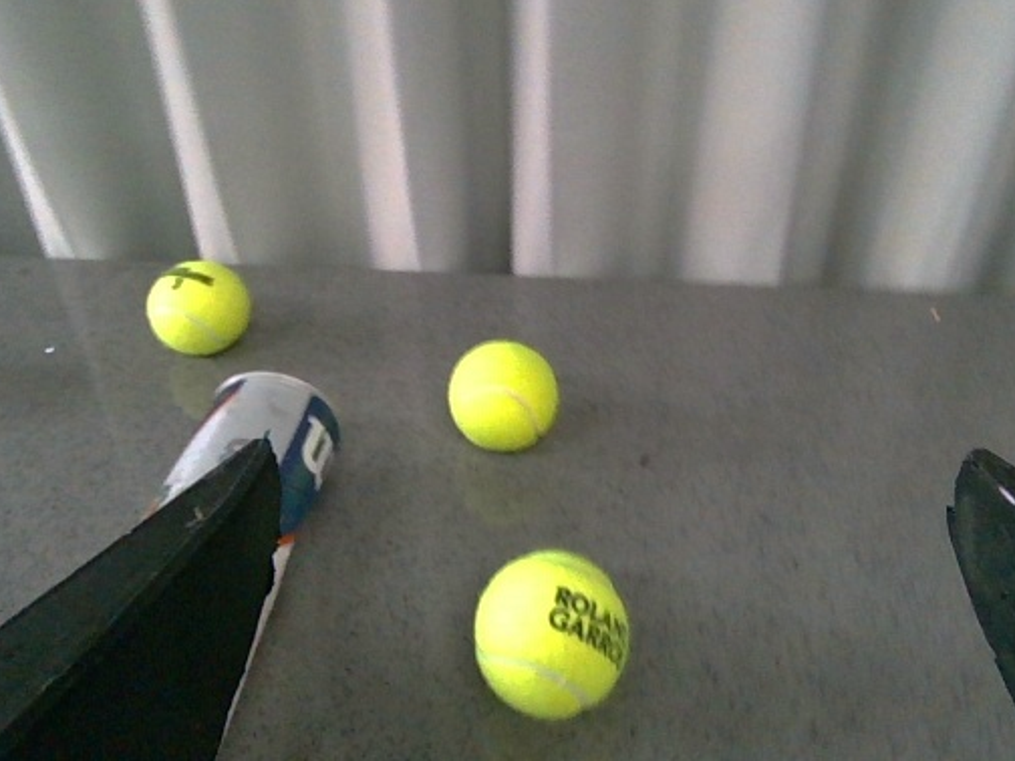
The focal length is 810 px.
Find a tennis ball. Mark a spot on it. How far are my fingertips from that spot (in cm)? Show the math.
Where the fingertips would meet: pixel (601, 467), depth ~ 10.0 cm
Tennis ball: pixel (552, 635), depth ~ 32.4 cm
Forward = object depth - fingertip depth = 32.4 - 10.0 = 22.4 cm
Right of the fingertips ~ -0.2 cm
Down from the fingertips ~ 11.9 cm
Straight-line distance = sqrt(forward**2 + right**2 + down**2) = sqrt(22.4**2 + (-0.2)**2 + 11.9**2) = 25.4 cm
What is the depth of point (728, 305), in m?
0.67
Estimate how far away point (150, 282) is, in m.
0.68
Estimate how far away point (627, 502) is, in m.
0.47
